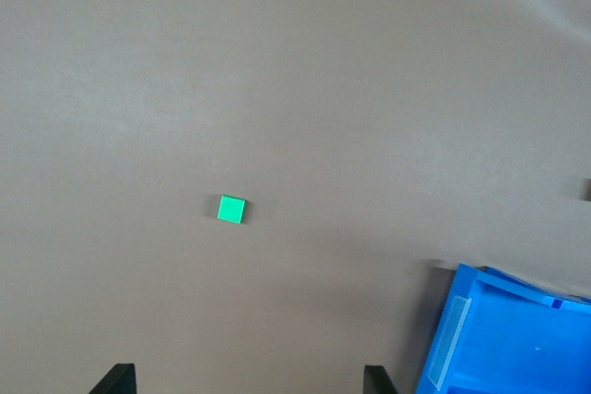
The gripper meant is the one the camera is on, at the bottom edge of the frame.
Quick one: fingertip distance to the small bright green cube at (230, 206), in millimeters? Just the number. 428
